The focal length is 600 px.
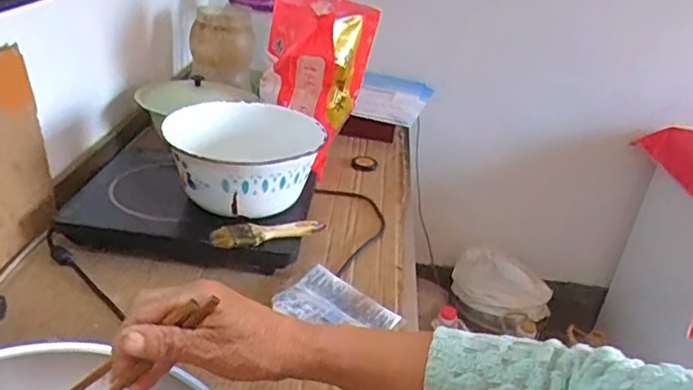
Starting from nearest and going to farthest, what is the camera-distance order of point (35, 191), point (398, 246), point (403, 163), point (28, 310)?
point (28, 310)
point (35, 191)
point (398, 246)
point (403, 163)

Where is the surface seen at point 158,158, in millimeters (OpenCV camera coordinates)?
(-324, -63, 1032)

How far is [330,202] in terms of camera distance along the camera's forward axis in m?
1.132

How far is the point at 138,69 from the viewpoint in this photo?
1446 mm

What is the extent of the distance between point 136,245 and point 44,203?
16.1 cm

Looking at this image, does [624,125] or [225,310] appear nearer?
[225,310]

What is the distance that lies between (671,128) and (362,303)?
1328 millimetres

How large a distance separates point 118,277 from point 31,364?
332 millimetres

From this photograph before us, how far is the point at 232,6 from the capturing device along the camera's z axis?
1.664 metres

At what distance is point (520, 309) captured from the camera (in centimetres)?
185.9

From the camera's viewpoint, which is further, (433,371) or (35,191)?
(35,191)

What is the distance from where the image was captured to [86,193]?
1078 millimetres

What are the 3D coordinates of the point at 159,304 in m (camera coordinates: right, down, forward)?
(-0.122, 0.071, 0.389)

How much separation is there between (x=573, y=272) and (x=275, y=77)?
72.84 inches

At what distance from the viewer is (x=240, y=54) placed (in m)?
1.509

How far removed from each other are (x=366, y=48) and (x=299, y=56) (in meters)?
0.222

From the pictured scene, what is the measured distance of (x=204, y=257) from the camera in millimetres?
887

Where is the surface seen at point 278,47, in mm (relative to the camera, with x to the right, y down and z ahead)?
(-146, -316, 1284)

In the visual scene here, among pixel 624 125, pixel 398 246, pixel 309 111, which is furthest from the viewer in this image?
pixel 624 125

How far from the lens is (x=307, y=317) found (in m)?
0.801

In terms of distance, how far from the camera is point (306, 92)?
126.4 cm

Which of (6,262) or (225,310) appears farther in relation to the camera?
(6,262)

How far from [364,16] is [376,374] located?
1034mm
